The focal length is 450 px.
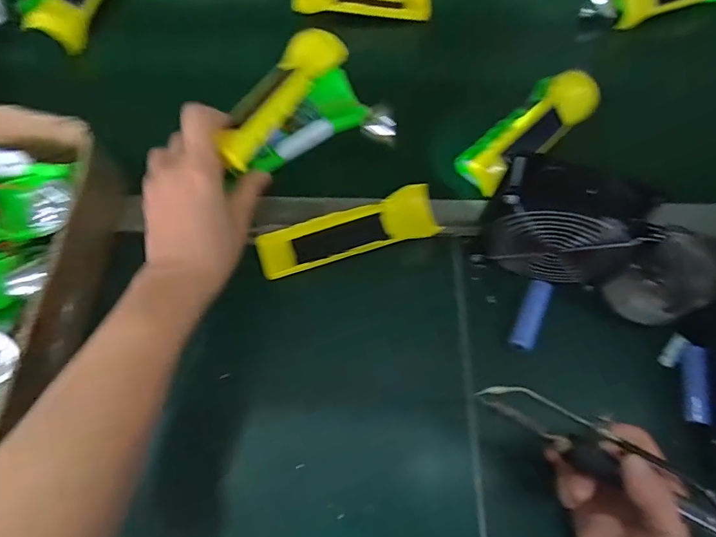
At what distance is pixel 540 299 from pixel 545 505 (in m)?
0.167

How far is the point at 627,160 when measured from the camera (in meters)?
0.707

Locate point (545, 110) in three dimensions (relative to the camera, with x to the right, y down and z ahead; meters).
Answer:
(0.192, -0.161, 0.455)

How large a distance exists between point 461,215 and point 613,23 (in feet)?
1.221

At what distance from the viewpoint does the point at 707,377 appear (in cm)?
36.1

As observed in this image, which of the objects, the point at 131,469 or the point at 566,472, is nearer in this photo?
the point at 131,469

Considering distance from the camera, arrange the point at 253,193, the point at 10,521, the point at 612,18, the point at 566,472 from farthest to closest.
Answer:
the point at 612,18
the point at 253,193
the point at 566,472
the point at 10,521

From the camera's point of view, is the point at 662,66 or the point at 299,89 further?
the point at 662,66

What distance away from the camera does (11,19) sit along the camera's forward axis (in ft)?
1.801

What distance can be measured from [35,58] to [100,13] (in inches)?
3.68

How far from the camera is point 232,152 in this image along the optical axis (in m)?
0.342

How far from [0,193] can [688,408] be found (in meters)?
0.590

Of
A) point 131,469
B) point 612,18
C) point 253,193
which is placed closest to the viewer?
point 131,469

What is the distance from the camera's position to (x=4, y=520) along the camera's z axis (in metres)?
0.220

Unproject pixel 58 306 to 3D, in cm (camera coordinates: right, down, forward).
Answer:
(-21.8, 2.8, 34.2)

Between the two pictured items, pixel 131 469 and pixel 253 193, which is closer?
pixel 131 469

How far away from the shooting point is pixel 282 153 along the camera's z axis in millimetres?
380

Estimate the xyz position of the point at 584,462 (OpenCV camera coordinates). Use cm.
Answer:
(14.6, 12.5, 28.6)

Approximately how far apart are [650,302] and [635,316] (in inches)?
0.65

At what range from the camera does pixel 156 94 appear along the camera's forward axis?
0.619 m

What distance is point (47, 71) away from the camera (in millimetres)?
570

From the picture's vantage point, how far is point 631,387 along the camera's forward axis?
1.330 feet

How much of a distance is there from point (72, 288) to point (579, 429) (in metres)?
0.380
